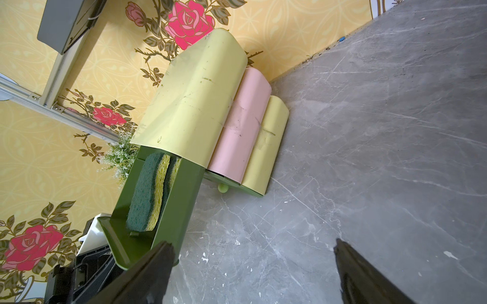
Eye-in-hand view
Should the TCP slide left or right to align with the sponge seen at column 147, row 194? Tell me briefly. Answer: My answer: left.
Forward gap along the gripper's axis between gripper tips and the sponge seen at column 147, row 194? No need to be exact. Tell me briefly. Answer: Around 168 mm to go.
